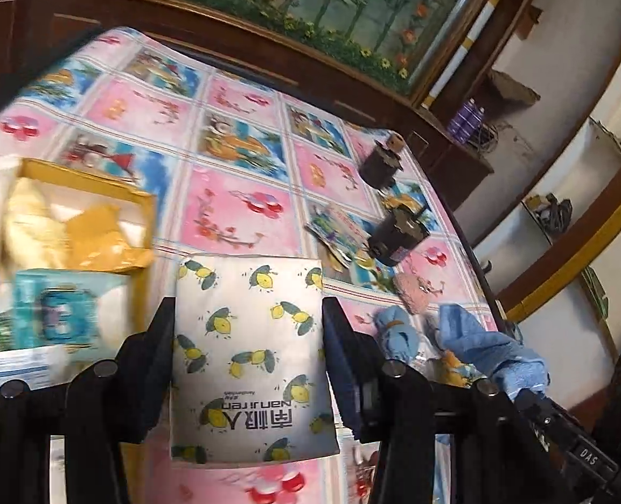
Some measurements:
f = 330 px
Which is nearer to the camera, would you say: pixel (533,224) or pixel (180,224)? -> Pixel (180,224).
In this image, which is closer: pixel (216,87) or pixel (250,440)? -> Pixel (250,440).
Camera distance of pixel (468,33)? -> 119.4 cm.
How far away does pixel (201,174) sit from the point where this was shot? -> 35.7 cm.
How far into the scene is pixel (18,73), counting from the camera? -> 27.8 cm.
